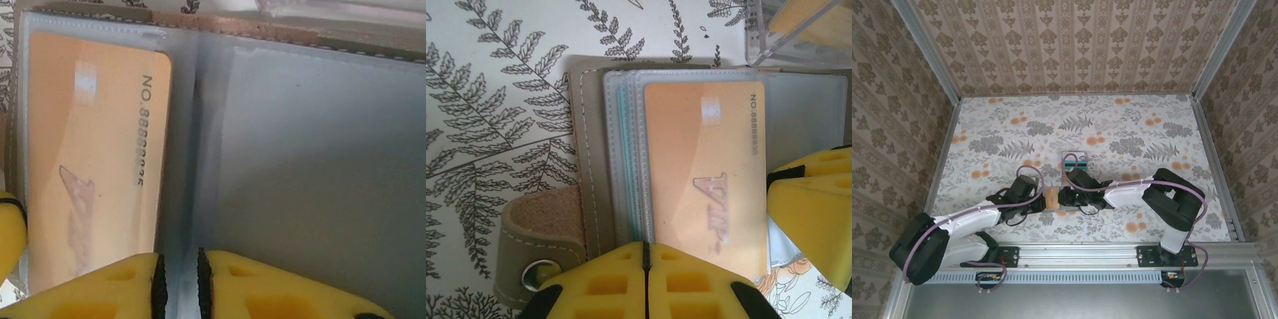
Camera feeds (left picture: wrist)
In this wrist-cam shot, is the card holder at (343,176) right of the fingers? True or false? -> true
